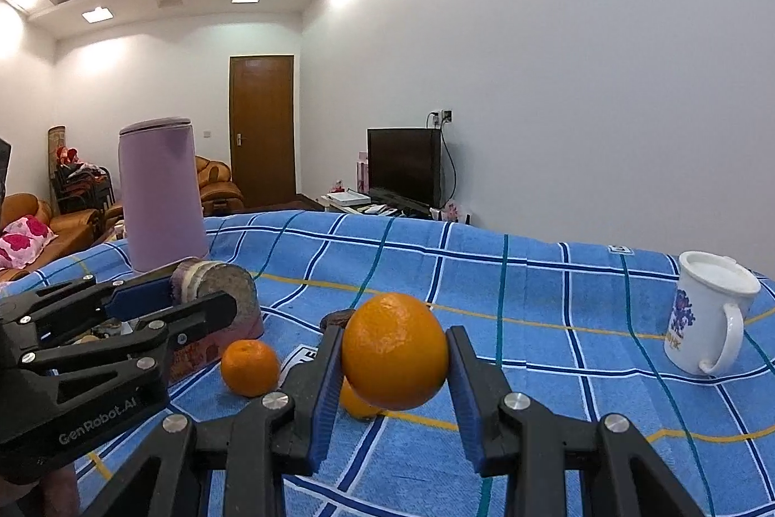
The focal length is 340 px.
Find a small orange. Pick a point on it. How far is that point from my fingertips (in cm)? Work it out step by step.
Where the fingertips would meet: pixel (396, 341), depth: about 12.9 cm
Small orange: pixel (396, 357), depth: about 9.8 cm
Ahead = object depth - fingertip depth = 9.8 - 12.9 = -3.1 cm
Right of the fingertips: about 0.0 cm
Down from the fingertips: about -0.4 cm
Distance = sqrt(ahead^2 + right^2 + down^2) = sqrt((-3.1)^2 + 0.0^2 + (-0.4)^2) = 3.1 cm
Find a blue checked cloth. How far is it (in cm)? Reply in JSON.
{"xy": [390, 506], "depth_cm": 14.6}
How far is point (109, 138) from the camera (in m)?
2.958
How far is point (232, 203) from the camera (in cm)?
329.4
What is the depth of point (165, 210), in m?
0.399
